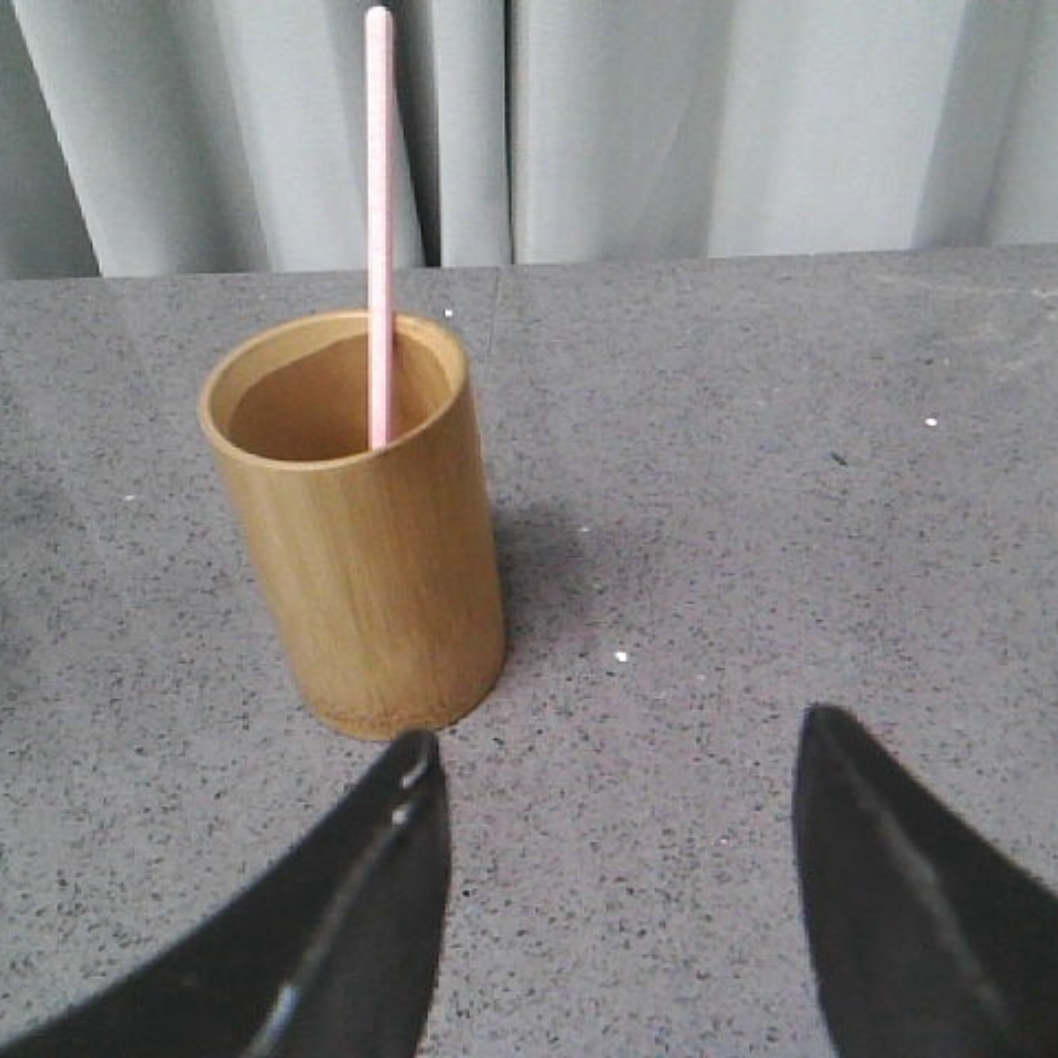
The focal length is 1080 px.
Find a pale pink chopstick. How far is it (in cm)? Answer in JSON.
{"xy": [382, 232], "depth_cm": 35.0}
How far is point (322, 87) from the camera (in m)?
0.569
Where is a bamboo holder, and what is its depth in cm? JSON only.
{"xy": [371, 552], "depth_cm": 31.9}
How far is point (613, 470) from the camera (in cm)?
49.7
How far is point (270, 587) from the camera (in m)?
0.344
